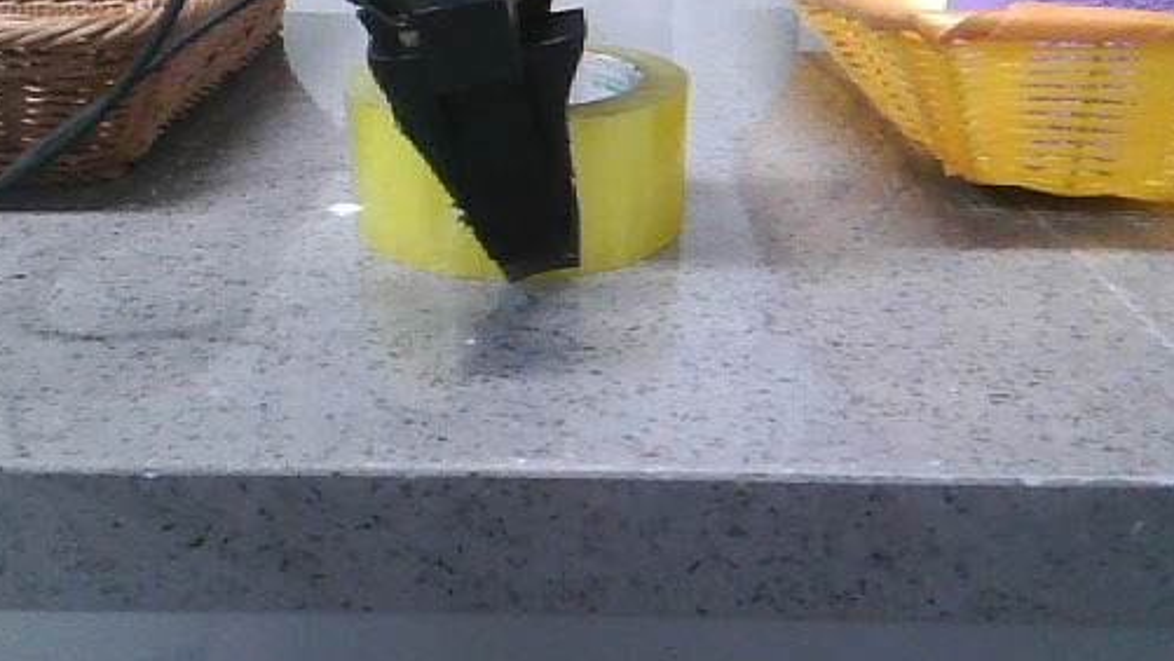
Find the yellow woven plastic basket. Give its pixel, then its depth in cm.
(1128, 106), 34.1 cm
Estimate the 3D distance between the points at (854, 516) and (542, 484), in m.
0.068
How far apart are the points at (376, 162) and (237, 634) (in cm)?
13.9
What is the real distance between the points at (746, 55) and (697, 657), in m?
0.630
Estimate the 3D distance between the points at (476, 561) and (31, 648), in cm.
12.4
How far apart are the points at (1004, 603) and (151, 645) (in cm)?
20.7
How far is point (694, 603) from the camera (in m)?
0.262
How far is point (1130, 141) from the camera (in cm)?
34.9
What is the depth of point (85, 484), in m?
0.253
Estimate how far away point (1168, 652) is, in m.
0.290
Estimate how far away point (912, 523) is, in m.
0.252
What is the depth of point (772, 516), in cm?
25.2
